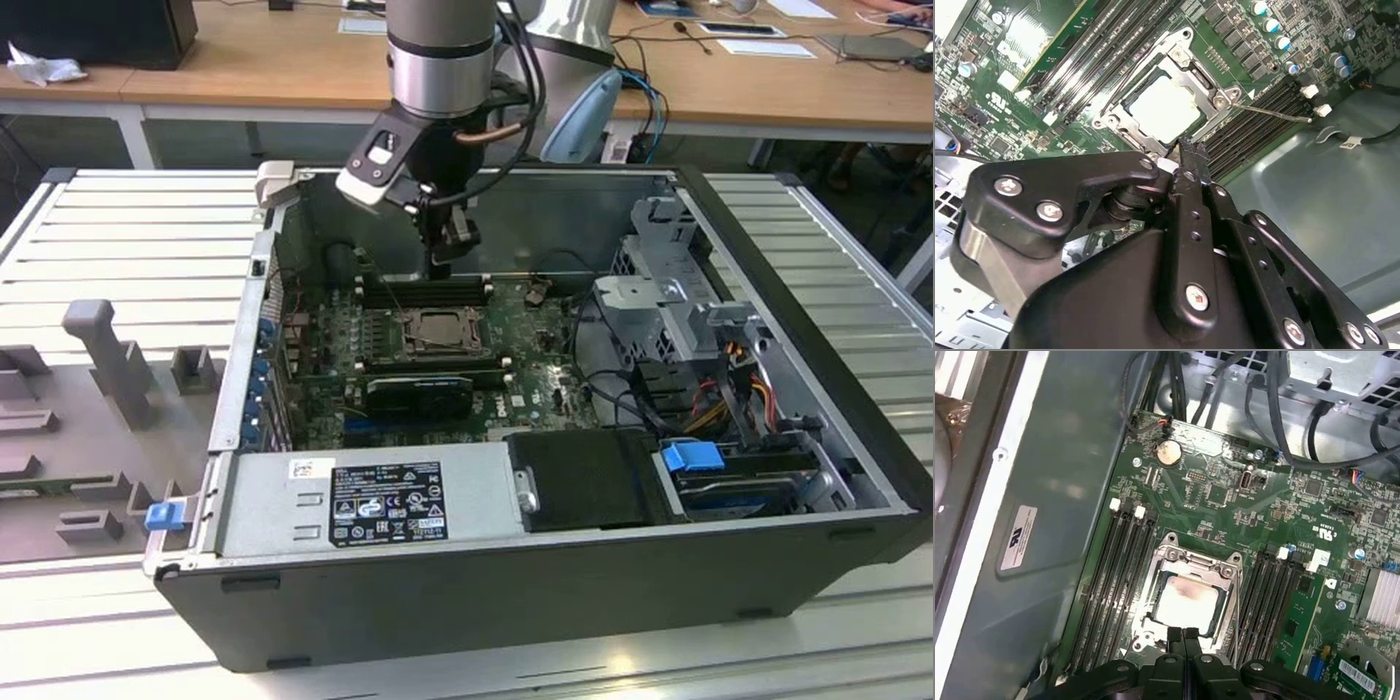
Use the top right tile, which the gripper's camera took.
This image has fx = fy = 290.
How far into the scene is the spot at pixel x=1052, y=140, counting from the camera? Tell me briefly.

9.3 inches or so.

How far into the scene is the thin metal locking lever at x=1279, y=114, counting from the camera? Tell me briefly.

8.7 inches or so.

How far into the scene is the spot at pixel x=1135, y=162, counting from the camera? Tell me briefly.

4.4 inches or so.

